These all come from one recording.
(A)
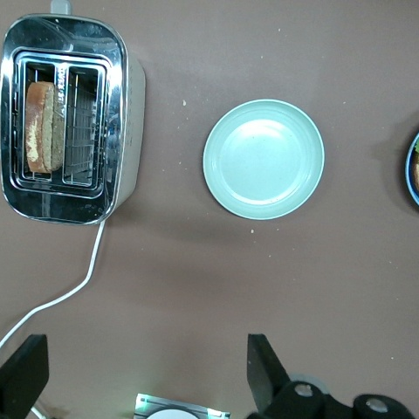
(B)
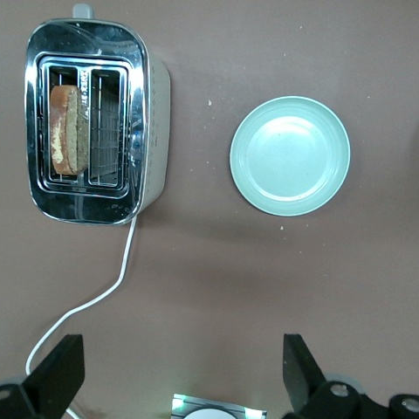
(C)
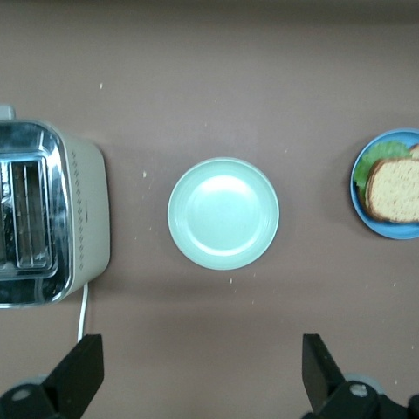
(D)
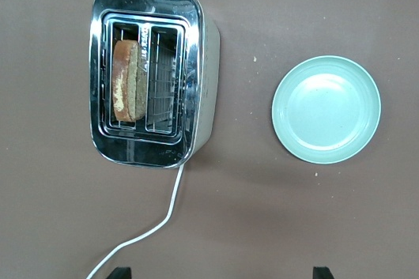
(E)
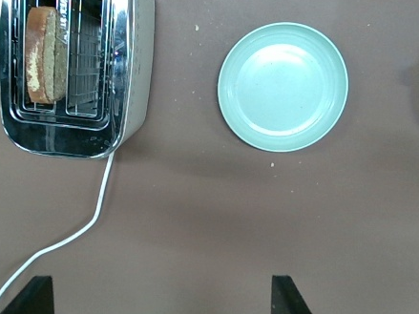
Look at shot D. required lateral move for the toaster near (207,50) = left
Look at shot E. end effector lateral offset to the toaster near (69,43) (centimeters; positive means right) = -12.4
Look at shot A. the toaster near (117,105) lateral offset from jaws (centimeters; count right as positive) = -5.3
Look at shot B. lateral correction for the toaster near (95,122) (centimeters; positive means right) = -13.3
